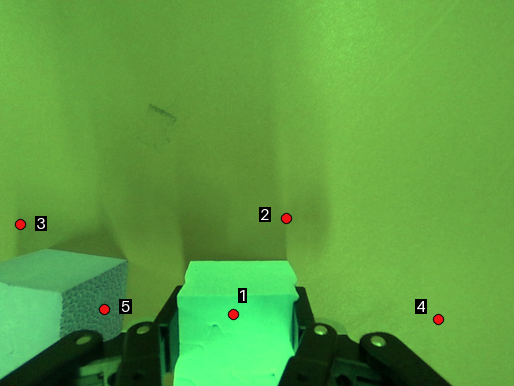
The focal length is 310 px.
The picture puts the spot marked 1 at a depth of 5.5 inches.
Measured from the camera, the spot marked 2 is 7.6 inches away.
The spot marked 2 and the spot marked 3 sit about 7.1 inches from each other.
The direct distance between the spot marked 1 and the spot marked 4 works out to 5.2 inches.
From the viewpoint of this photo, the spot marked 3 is 8.3 inches away.
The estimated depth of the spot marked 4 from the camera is 7.4 inches.
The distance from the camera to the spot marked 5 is 7.3 inches.
